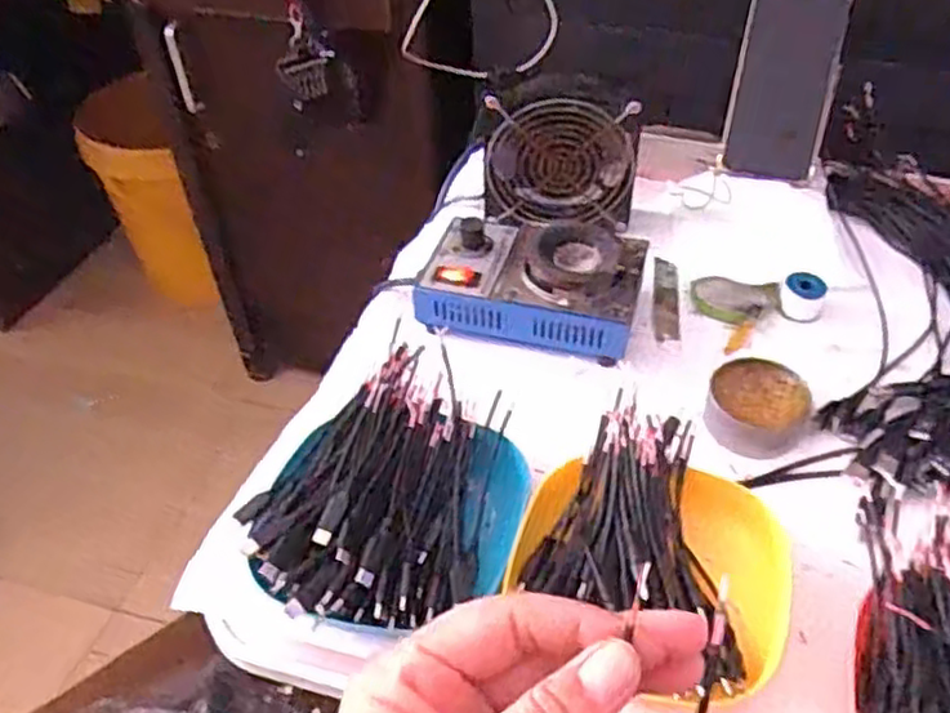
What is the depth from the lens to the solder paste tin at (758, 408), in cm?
53.7
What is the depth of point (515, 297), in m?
0.563
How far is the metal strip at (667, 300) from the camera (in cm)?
62.9
